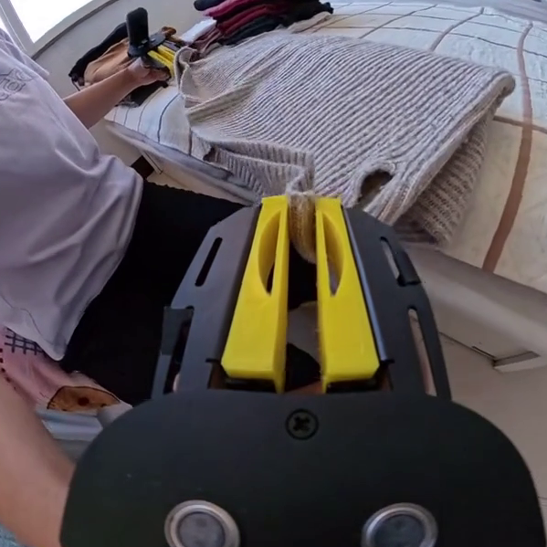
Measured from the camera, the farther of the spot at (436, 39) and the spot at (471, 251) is the spot at (436, 39).
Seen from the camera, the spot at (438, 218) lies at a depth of 172 mm.
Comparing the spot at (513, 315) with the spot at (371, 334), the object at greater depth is the spot at (513, 315).
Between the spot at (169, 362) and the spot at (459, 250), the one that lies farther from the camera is the spot at (459, 250).
